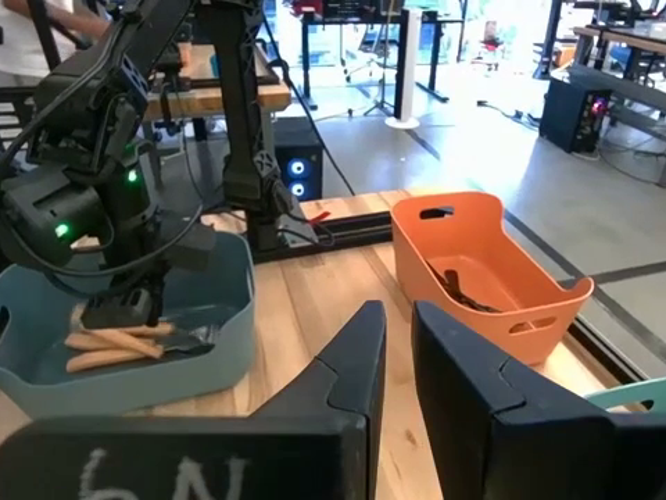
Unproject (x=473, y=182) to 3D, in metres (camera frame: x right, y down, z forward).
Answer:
(0.959, -0.458, 3.016)

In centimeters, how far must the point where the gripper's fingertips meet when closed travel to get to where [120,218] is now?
39.8

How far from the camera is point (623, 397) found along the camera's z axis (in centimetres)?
38.3

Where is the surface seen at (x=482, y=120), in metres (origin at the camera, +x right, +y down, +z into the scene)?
(1.400, -1.215, 4.140)

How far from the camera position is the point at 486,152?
3479mm

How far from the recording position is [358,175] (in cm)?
311.3

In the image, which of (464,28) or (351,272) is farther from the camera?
(464,28)

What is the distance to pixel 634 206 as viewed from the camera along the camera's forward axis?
2714 mm

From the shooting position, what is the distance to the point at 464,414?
0.231 feet

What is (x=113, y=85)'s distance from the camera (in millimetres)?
394

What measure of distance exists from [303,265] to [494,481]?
688 millimetres

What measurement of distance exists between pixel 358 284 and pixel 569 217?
7.728 ft

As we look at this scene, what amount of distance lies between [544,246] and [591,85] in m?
1.73

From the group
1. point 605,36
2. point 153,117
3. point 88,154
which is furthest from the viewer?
point 605,36

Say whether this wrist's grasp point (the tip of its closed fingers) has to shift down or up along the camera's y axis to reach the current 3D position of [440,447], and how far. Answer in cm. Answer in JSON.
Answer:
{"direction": "down", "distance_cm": 1.9}

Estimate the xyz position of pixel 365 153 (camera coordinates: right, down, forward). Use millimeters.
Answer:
(255, -738, 3458)

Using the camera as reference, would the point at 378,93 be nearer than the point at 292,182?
No

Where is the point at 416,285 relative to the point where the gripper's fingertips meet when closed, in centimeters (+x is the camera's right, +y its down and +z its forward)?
(9.5, 2.9, 49.2)

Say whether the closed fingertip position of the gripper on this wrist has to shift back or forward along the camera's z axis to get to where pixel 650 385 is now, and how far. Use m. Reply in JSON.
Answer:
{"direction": "forward", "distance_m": 0.274}

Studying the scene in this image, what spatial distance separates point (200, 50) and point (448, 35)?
3.73 metres

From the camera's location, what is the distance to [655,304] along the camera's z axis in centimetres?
193.7

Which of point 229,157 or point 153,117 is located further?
point 153,117

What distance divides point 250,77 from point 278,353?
0.36 meters

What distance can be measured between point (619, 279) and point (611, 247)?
0.30 metres

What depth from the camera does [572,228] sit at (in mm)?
2494

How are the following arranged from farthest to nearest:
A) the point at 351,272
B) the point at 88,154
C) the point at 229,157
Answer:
1. the point at 351,272
2. the point at 229,157
3. the point at 88,154

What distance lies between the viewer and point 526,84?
187.39 inches
